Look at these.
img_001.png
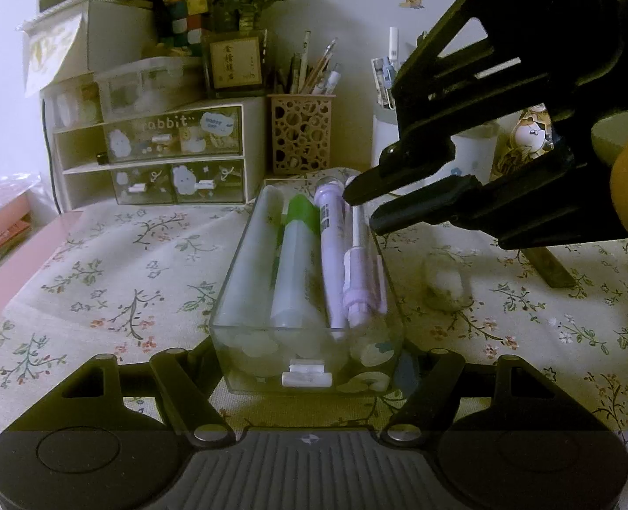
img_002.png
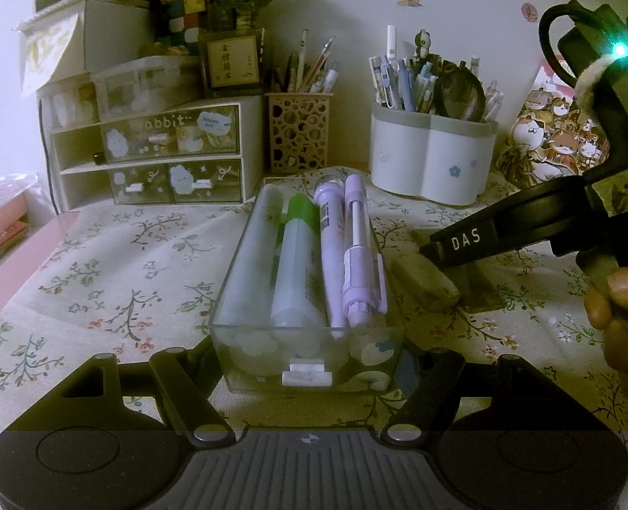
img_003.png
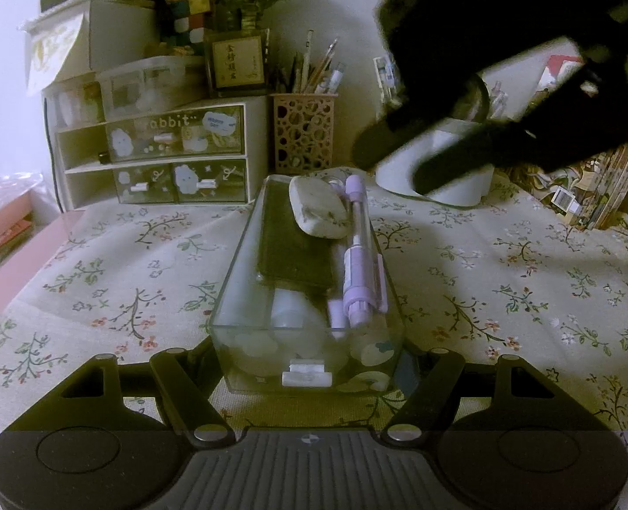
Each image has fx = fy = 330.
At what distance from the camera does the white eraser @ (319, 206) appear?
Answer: 0.160 m
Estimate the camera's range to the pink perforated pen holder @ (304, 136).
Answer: 0.360 m
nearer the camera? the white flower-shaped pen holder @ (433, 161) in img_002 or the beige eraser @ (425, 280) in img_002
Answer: the beige eraser
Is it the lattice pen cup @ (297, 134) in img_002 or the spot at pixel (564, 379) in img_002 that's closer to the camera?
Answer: the spot at pixel (564, 379) in img_002
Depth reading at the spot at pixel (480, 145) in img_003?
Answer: 0.120 m
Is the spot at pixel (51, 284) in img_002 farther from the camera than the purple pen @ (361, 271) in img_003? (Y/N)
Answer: Y
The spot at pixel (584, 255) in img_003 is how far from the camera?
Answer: 0.240 m
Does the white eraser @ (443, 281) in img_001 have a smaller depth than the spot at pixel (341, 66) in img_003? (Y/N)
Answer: Y
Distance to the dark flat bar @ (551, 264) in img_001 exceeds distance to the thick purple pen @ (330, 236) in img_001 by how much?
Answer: 0.062 m
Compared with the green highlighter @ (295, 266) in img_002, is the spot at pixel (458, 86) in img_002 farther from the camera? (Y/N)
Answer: Y
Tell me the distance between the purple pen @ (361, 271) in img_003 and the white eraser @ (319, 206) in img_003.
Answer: 0.046 m
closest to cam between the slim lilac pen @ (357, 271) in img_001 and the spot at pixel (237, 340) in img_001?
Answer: the spot at pixel (237, 340) in img_001
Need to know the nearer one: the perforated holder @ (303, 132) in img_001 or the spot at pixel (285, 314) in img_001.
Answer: the spot at pixel (285, 314) in img_001
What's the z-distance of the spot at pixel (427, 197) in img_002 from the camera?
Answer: 0.314 m
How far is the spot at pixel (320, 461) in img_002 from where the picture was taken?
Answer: 0.051 m
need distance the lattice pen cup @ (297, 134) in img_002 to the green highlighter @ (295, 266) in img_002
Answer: 0.258 m
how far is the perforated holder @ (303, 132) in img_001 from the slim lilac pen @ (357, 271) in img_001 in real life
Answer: 0.267 m
